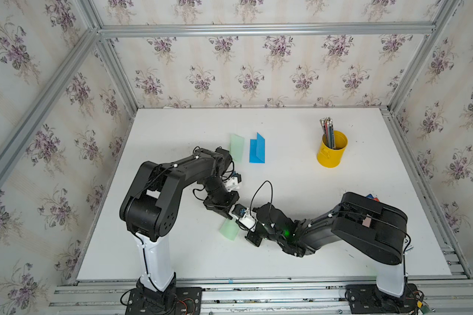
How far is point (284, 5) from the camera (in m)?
0.940
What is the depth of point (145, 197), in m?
0.535
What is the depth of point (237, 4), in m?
0.934
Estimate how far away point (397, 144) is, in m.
1.126
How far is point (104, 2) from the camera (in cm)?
90.4
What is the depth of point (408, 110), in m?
1.188
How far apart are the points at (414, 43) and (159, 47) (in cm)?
98.5
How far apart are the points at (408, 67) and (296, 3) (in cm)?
54.3
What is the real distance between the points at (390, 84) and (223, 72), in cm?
73.0
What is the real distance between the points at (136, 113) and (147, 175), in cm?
78.0
